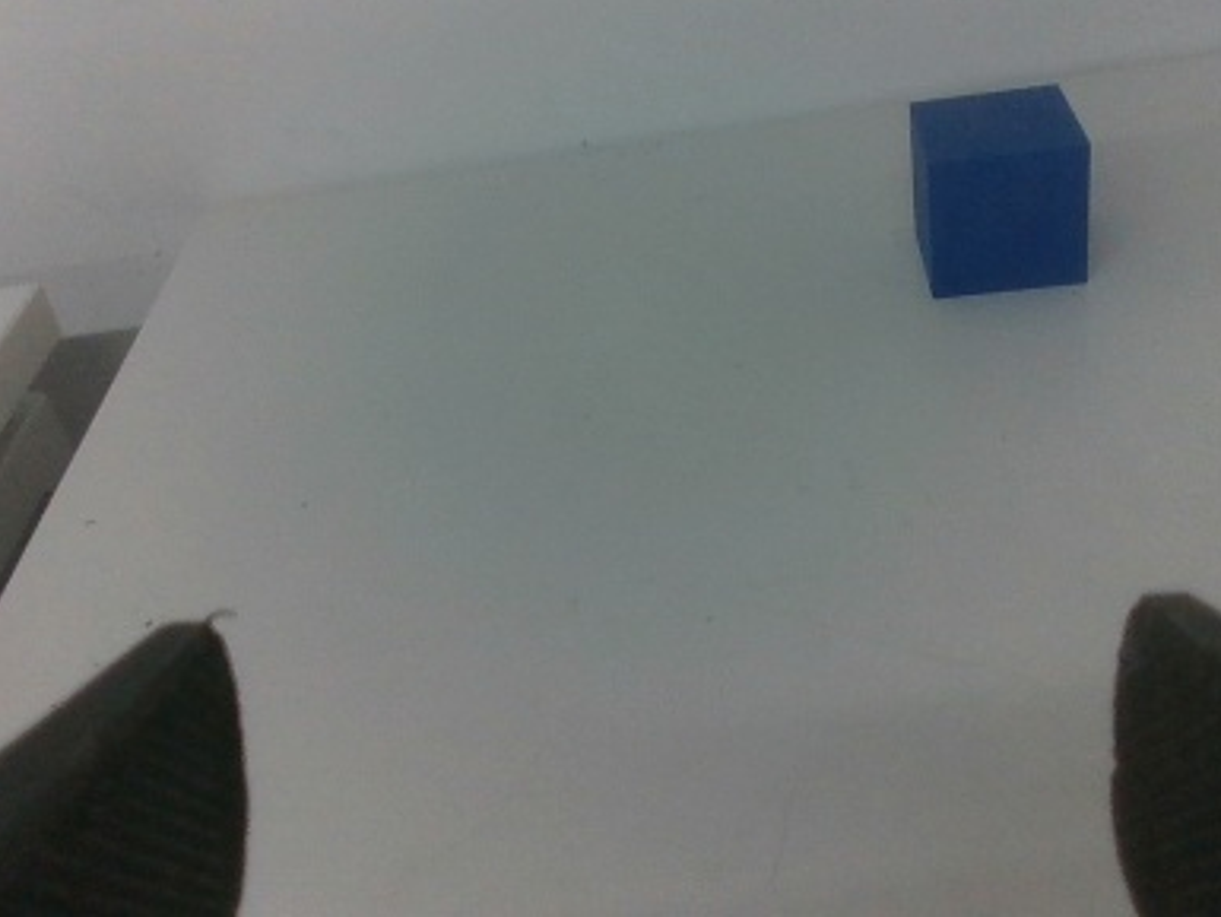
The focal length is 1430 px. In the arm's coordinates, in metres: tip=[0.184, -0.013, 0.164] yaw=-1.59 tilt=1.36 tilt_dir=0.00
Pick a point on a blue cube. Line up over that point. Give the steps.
Blue cube: pixel (1000, 144)
Spot straight below the gripper: below the picture
Gap right in the picture ≈ 0.100 m
Gap up in the picture ≈ 0.322 m
Picture right, in the arm's axes = (cos(yaw), sin(yaw)) = (cos(-1.59), sin(-1.59)) = (-0.019, -1.000)
Picture up, in the arm's axes = (-sin(yaw), cos(yaw)) = (1.000, -0.019)
Move = gap right × picture right + gap up × picture up = 0.100 × (-0.019, -1.000) + 0.322 × (1.000, -0.019) = (0.320, -0.106) m
Goal = tip + move = (0.184, -0.013) + (0.320, -0.106) = (0.504, -0.119) m
Length of the move = √(0.320² + (-0.106)²) = 0.337 m
Lined up already (within 0.02 m)? 0.337 ≥ 0.02, so no
